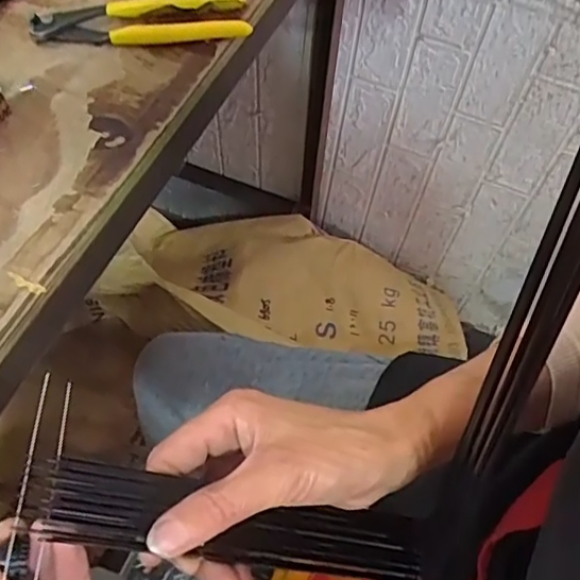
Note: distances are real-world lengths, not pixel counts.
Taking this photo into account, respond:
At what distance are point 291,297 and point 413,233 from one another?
0.25 m

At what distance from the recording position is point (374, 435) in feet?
0.98

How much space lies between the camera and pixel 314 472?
0.919 feet

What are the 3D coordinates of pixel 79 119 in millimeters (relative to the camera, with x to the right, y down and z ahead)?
(-147, -119, 427)

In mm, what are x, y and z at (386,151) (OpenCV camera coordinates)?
(145, -209, 917)

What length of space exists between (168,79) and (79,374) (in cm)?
74.2

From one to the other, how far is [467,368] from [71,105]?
1.056ft

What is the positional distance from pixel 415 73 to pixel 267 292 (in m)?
0.39

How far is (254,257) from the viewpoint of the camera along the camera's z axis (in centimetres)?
99.0

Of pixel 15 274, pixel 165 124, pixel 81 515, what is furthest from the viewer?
pixel 165 124

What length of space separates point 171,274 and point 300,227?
8.95 inches

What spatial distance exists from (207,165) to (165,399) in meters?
0.62

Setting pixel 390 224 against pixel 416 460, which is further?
pixel 390 224

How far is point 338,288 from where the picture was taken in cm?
99.7

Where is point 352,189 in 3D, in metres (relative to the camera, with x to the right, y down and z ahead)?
(0.104, -0.167, 1.015)

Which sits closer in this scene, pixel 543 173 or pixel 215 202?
pixel 543 173

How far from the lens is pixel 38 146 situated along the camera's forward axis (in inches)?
16.30

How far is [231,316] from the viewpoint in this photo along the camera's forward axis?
79.5 centimetres

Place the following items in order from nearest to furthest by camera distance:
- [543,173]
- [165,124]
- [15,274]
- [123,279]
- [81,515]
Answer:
[81,515]
[15,274]
[165,124]
[123,279]
[543,173]

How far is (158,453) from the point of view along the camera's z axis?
28.9 cm

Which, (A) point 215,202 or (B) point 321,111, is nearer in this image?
(B) point 321,111

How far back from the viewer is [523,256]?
984 millimetres

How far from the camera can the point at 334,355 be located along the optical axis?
558 mm
